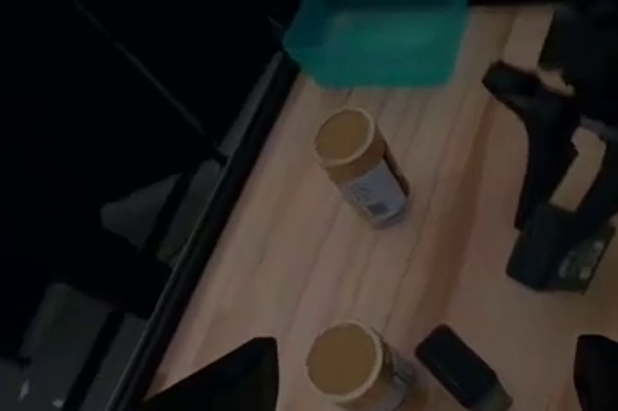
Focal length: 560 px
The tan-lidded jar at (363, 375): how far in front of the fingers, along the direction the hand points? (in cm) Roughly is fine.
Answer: around 23 centimetres
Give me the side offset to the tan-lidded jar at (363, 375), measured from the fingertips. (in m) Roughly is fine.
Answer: left: 0.02 metres
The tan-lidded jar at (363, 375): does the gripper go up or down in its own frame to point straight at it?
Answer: down
